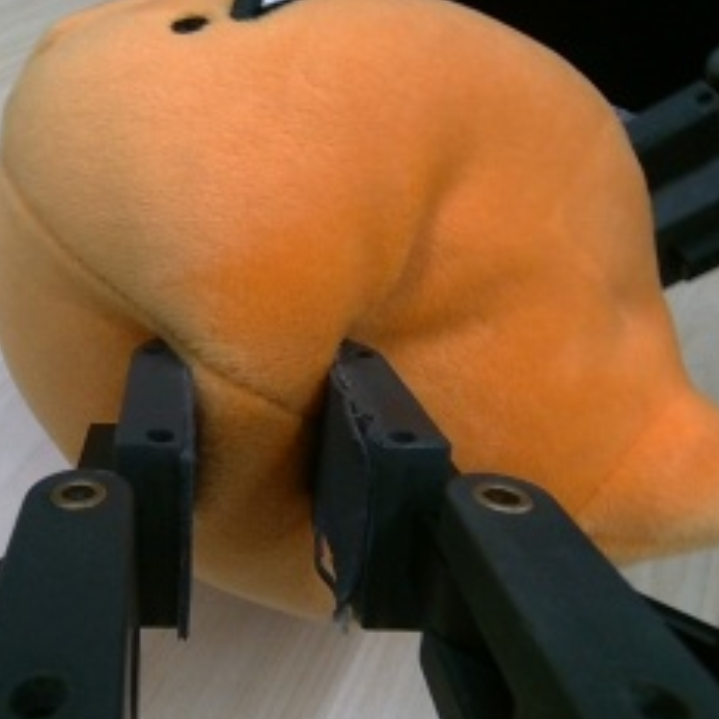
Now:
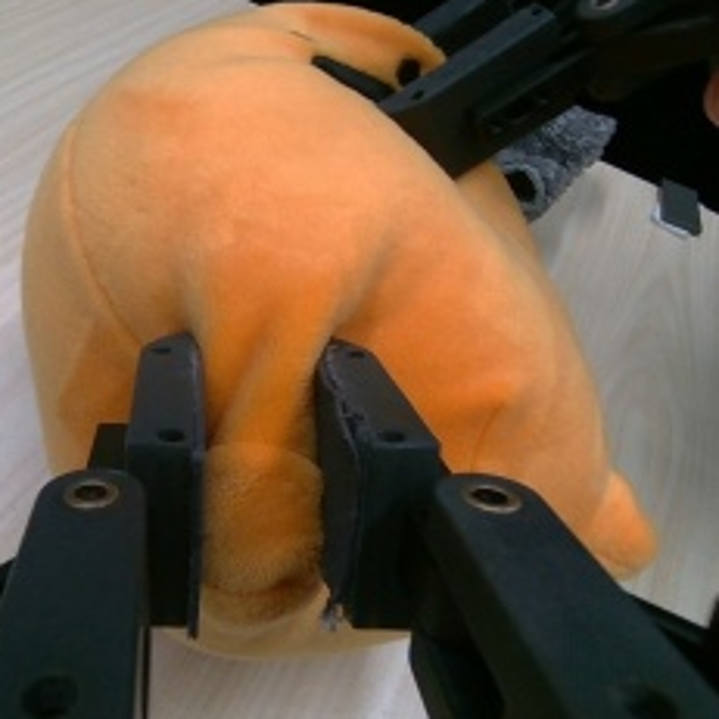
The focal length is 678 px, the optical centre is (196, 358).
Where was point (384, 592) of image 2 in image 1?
on the gripper
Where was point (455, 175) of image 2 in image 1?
moved
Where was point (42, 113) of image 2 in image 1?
hidden
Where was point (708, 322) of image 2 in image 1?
out of view
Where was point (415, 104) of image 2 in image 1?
moved
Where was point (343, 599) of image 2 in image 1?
on the gripper
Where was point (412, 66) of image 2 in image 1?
moved
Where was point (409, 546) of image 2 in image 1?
on the gripper
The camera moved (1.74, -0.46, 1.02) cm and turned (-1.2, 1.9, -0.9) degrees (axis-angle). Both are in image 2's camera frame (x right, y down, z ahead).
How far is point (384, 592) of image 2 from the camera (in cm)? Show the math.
In image 1: it moves with the camera, so can't triangulate
Depth by eye: about 7.8 cm
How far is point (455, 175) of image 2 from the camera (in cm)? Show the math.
In image 1: it moved, so can't triangulate
Depth by eye: about 15.0 cm
